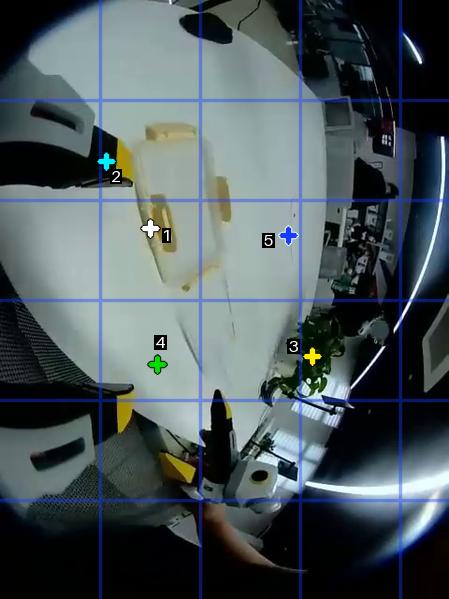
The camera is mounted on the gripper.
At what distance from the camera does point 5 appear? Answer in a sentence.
The depth is 20.5 inches.
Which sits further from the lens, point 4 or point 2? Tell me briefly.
point 4
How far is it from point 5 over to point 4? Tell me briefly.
~18.3 inches
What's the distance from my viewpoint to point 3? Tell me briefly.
Depth: 28.9 inches.
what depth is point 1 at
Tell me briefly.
Roughly 7.2 inches from the viewpoint.
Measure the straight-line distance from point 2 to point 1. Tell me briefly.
About 4.8 inches.
